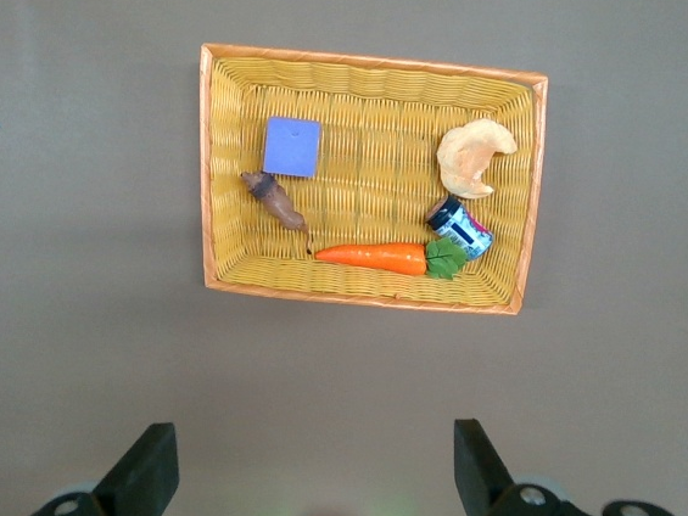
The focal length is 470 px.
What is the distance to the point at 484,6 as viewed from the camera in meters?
0.568

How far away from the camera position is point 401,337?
0.653 metres

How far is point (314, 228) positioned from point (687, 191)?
0.491 m

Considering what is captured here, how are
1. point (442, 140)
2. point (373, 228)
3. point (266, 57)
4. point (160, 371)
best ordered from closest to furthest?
point (266, 57), point (442, 140), point (373, 228), point (160, 371)

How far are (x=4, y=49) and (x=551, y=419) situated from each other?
0.880 meters

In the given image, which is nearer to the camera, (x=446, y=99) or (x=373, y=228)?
(x=446, y=99)

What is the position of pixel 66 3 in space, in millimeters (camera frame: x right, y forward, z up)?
(-340, 575, 313)

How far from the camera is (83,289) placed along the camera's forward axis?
64.6 cm

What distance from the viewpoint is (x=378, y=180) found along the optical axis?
60.8 centimetres

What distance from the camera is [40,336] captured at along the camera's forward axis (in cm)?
66.0

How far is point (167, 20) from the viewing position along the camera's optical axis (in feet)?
1.893

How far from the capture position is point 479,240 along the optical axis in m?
0.575

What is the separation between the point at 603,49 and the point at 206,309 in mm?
613

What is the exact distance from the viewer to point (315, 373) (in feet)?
2.181

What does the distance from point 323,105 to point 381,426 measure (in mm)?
451

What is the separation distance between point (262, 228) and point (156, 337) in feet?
0.719

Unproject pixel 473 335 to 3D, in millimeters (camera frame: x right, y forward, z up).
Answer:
(179, 650, -107)

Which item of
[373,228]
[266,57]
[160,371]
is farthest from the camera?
[160,371]

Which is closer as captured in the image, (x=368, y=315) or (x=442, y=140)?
(x=442, y=140)

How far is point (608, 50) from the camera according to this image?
1.887ft

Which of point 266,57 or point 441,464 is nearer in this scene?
point 266,57

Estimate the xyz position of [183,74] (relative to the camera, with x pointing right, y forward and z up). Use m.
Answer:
(-0.202, 0.590, 0.230)

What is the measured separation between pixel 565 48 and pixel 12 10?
0.683 meters
